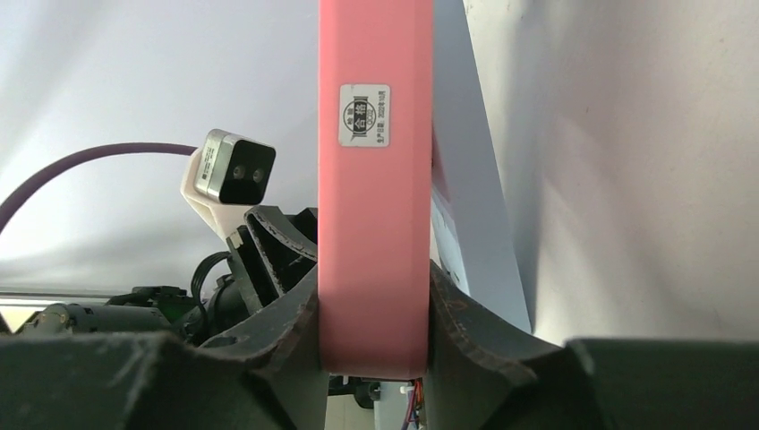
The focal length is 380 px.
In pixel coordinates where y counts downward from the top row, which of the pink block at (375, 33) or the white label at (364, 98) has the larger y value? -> the white label
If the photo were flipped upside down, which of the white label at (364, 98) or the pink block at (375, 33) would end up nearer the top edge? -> the white label
